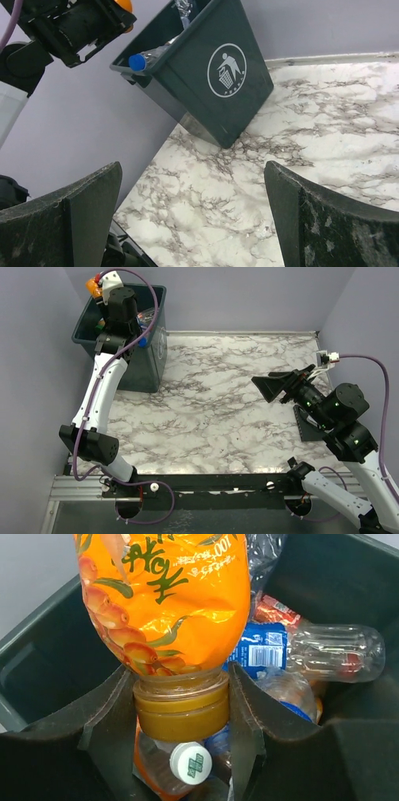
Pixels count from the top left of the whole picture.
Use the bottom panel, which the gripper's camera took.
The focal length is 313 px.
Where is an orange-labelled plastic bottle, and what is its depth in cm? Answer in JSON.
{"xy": [160, 569], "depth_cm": 10.4}
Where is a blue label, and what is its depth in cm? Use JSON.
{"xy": [264, 647], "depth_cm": 31.1}
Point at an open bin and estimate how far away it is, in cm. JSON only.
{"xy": [22, 665], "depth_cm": 24.0}
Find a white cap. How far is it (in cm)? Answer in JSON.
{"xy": [190, 762], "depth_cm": 23.8}
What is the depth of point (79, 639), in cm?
28.8
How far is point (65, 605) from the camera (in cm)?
25.6
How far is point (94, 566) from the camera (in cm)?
10.7
